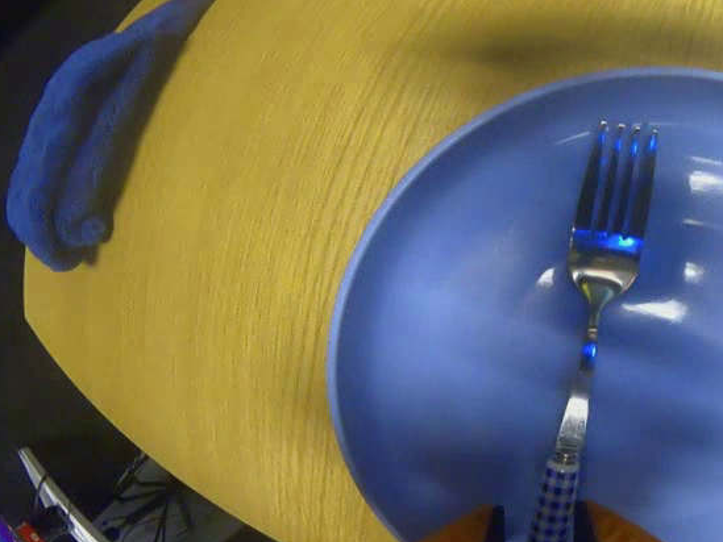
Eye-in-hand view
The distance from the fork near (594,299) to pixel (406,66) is 115 mm.
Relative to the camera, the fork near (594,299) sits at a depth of 100 mm.
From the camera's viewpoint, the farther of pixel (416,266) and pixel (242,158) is pixel (242,158).
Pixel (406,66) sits 140 mm from the camera.
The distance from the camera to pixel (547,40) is 115 mm.
